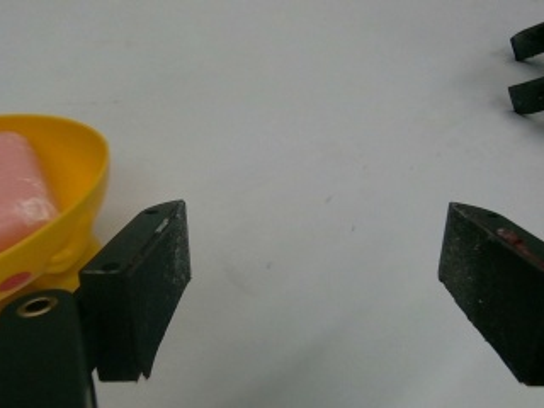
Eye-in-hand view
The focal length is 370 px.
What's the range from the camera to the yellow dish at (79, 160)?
15.8 centimeters
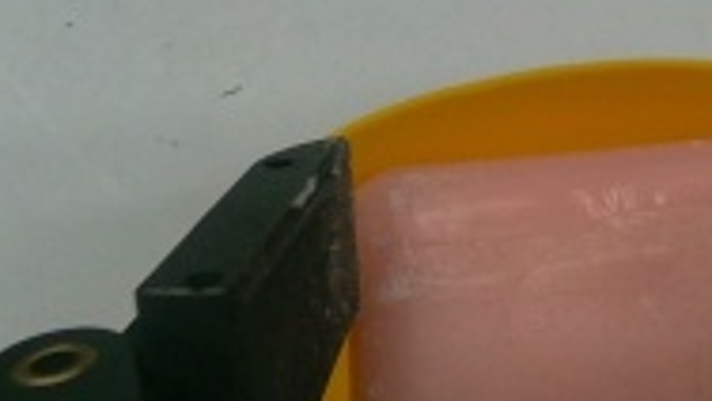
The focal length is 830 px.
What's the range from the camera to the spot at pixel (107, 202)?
18.5 centimeters
